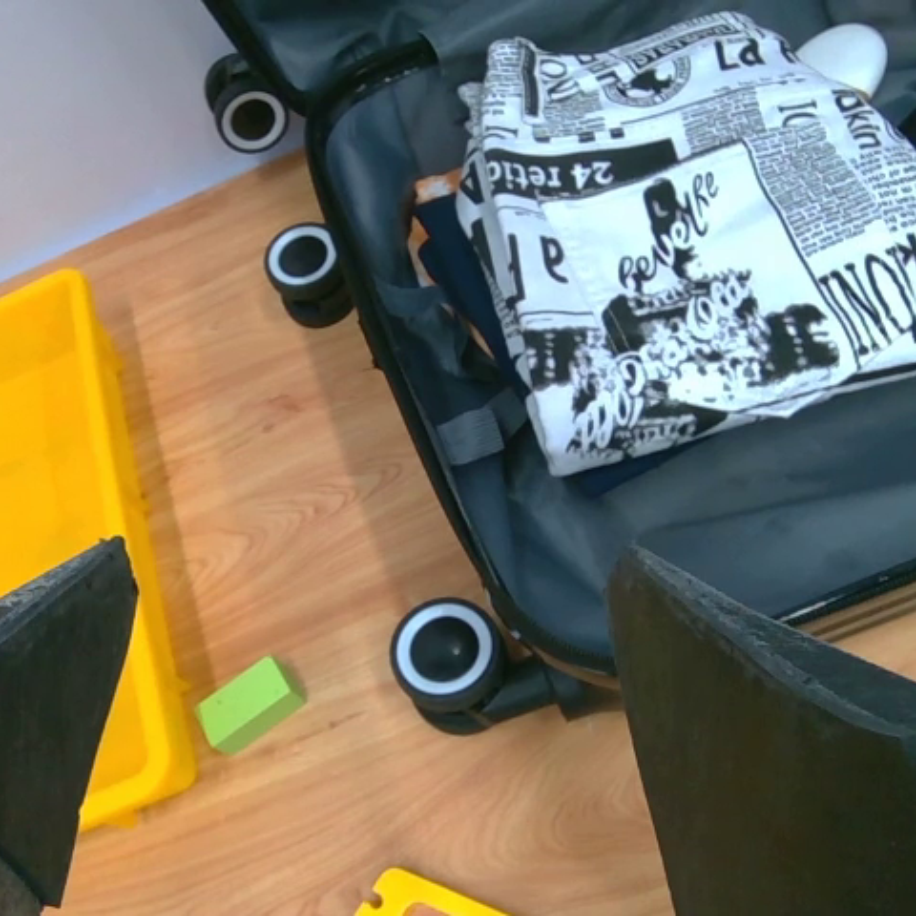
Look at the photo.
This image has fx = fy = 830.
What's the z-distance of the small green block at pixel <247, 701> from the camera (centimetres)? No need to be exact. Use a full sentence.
Measured from the camera, the small green block at pixel <247, 701> is 42 centimetres away.
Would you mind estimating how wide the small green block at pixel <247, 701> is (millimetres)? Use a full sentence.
The physical width of the small green block at pixel <247, 701> comes out to 32 millimetres.
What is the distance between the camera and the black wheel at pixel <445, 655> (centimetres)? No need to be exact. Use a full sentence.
The distance from the camera to the black wheel at pixel <445, 655> is 38 centimetres.
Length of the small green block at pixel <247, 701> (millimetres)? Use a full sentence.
The estimate for the length of the small green block at pixel <247, 701> is 53 millimetres.
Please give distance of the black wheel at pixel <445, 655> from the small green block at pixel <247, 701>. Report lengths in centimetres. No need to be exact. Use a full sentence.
The black wheel at pixel <445, 655> and the small green block at pixel <247, 701> sit about 11 centimetres from each other.
